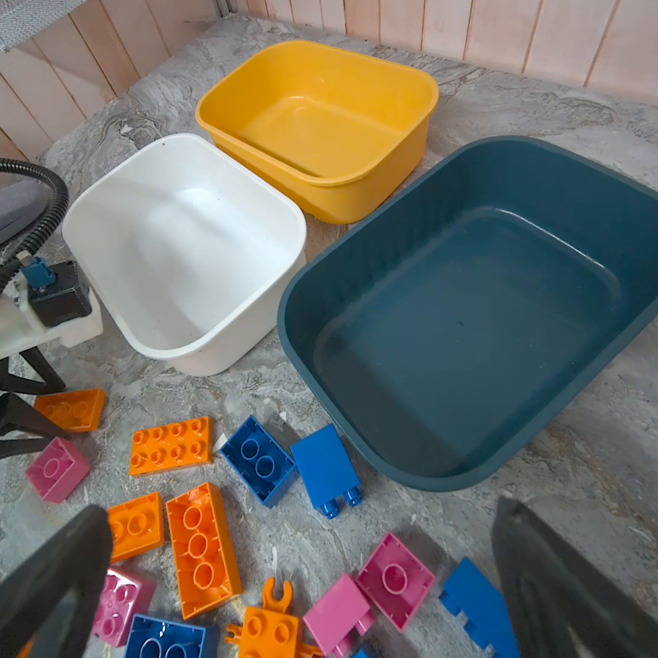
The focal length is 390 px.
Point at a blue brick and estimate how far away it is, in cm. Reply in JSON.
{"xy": [332, 482], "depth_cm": 23.6}
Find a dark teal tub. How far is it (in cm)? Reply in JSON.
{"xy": [456, 318], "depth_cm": 30.0}
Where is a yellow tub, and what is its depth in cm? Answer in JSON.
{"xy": [320, 115], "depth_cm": 47.2}
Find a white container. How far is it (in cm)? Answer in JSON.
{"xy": [185, 238], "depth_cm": 42.2}
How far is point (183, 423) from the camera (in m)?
0.305
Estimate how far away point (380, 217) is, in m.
0.289
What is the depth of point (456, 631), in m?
0.212
